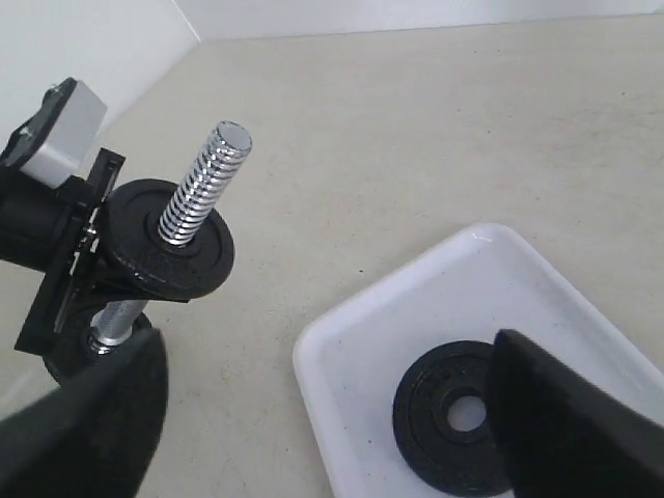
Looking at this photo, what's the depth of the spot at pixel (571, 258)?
369 millimetres

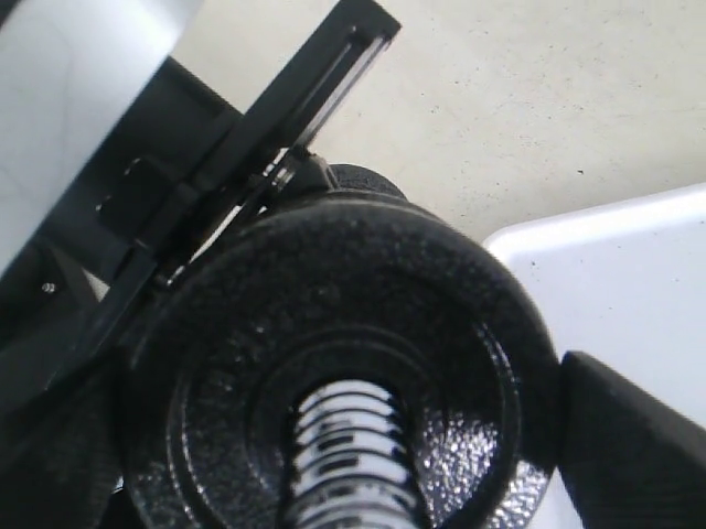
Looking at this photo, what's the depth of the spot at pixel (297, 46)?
477 millimetres

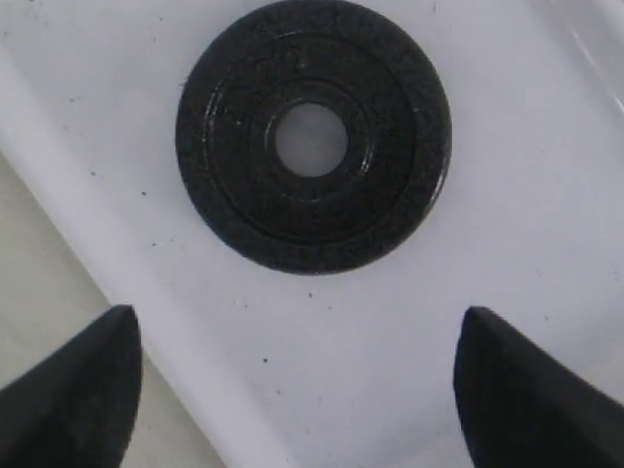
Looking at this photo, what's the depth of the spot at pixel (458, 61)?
189 millimetres

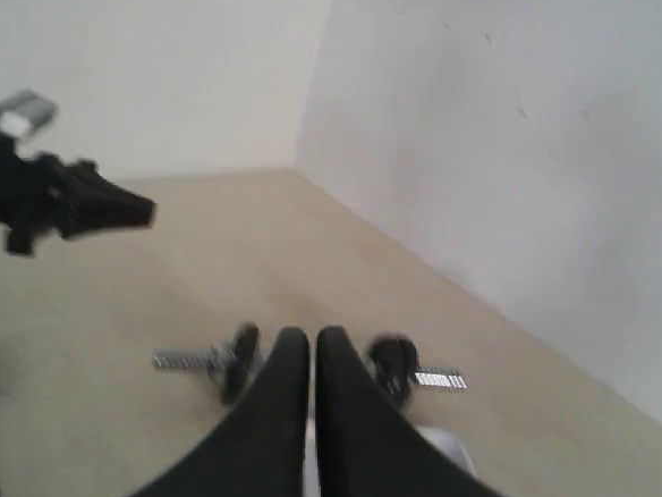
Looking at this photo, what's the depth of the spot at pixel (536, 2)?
766 millimetres

